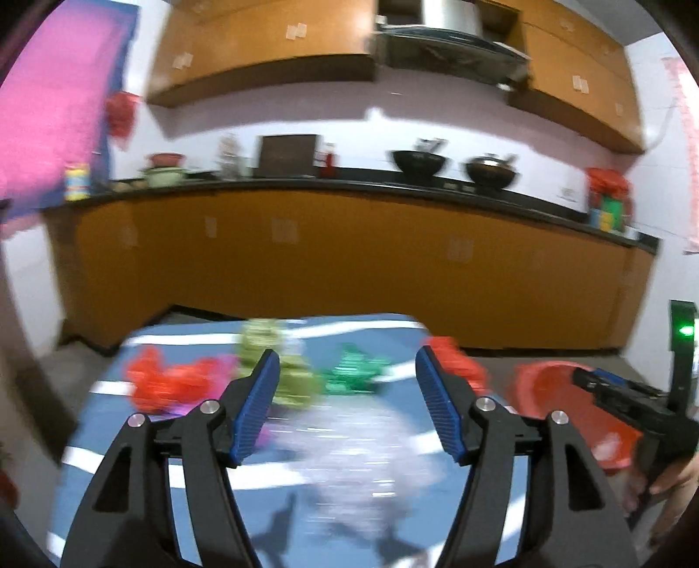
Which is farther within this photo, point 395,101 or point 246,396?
point 395,101

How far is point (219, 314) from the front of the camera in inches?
53.88

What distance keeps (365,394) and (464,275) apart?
944 millimetres

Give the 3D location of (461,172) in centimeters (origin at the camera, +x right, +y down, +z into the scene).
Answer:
(68.7, -67.8, 144.7)

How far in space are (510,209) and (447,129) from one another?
2.447 feet

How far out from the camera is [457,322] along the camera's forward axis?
118.6 centimetres

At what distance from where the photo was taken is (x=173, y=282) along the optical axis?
1324mm

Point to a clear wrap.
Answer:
(363,459)

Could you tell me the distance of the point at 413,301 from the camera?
1.179m

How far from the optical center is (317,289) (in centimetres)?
121.7

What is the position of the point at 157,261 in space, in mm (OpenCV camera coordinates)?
(-1039, -119, 1196)

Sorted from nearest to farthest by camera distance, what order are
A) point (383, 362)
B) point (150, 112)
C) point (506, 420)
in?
point (506, 420) < point (383, 362) < point (150, 112)

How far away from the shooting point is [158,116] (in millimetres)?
1387

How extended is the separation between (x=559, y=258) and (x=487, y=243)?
420 millimetres

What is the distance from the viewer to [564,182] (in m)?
1.326

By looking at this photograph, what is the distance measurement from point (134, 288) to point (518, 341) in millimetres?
1988

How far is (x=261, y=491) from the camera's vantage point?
0.601 ft
